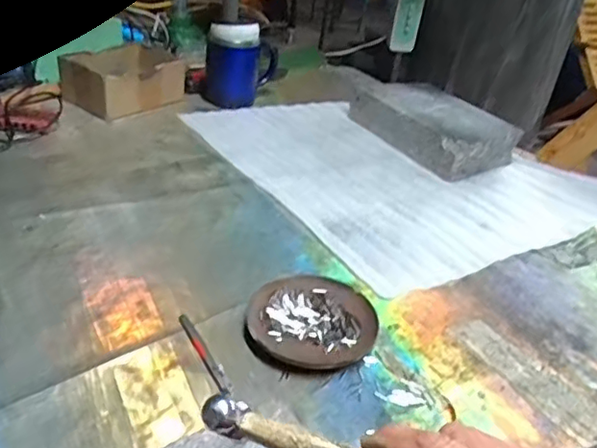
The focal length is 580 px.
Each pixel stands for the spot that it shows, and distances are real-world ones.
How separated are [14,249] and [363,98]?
58.6 cm

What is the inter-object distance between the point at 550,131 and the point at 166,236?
7.018ft

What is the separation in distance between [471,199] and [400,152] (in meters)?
0.148

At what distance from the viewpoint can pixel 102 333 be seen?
18.98 inches

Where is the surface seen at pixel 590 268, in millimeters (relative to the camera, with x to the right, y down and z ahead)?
(334, 51, 658)

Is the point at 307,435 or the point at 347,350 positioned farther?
the point at 347,350

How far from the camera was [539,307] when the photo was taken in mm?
584

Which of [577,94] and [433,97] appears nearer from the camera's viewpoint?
[433,97]

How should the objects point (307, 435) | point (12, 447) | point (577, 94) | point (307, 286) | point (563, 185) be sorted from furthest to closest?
point (577, 94)
point (563, 185)
point (307, 286)
point (12, 447)
point (307, 435)

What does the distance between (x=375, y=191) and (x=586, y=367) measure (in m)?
0.331

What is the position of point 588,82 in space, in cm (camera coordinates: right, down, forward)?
(105.5, -51.5, 209.1)

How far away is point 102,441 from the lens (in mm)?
401

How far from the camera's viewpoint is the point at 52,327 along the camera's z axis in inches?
19.05

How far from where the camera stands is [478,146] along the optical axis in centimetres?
79.9

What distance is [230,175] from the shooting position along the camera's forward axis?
74.8 cm

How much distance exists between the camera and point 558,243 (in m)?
0.698

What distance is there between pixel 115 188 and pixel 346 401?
1.302 ft

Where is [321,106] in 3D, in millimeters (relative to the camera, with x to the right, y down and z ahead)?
(40, -206, 1009)

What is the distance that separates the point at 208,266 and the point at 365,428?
23.0 cm

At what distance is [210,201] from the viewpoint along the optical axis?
2.284ft

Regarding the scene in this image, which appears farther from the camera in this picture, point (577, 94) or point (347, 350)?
point (577, 94)

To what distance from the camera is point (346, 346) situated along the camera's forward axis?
495 mm

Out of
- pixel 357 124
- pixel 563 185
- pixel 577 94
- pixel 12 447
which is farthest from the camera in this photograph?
pixel 577 94
